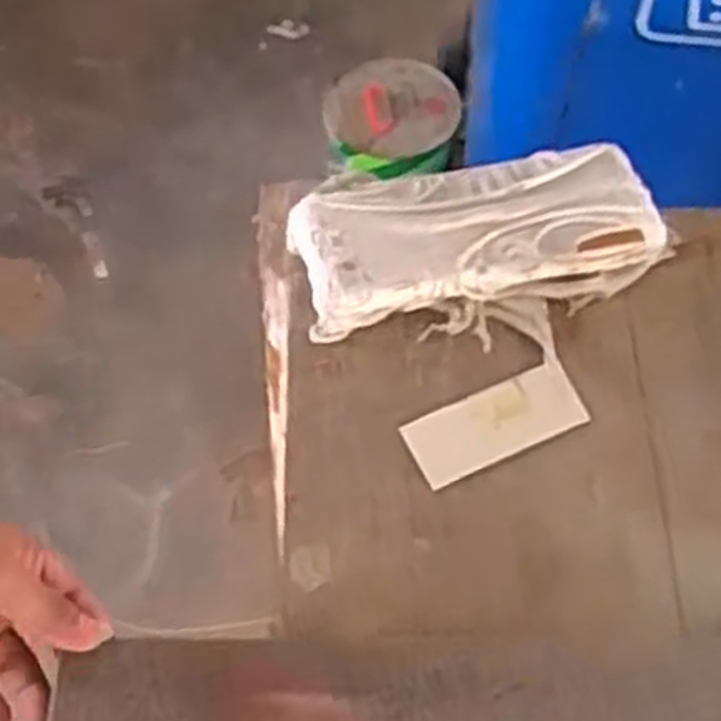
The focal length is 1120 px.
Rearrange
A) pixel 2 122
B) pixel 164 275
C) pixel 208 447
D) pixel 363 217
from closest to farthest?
pixel 363 217
pixel 208 447
pixel 164 275
pixel 2 122

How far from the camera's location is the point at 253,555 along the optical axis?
4.436 ft

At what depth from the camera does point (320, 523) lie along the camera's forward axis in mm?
571

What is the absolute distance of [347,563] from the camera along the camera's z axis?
0.563 meters

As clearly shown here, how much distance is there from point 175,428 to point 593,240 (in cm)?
92.8

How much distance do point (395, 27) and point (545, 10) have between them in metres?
0.700

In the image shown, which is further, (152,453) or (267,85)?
(267,85)

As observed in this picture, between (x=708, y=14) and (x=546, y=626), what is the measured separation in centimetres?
78.7

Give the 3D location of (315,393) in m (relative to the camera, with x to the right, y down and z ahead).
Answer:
(-0.025, 0.018, 0.610)

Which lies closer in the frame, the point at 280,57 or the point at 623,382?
the point at 623,382

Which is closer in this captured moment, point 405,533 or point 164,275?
point 405,533

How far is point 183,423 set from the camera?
146.9 centimetres

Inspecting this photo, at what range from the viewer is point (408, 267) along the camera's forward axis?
1.994 ft

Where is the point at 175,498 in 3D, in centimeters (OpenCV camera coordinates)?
(-23.5, 17.5, 141.7)

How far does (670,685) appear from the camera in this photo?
0.532 meters

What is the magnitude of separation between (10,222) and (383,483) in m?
1.228

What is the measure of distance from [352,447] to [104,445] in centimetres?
94.4

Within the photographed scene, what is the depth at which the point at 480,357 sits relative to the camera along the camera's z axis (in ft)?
2.047

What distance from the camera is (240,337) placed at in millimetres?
1506

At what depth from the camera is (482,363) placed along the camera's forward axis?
0.622 m

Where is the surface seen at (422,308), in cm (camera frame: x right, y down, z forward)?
(3.5, -2.9, 63.5)

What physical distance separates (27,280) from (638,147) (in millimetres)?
883

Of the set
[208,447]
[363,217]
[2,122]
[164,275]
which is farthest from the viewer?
[2,122]
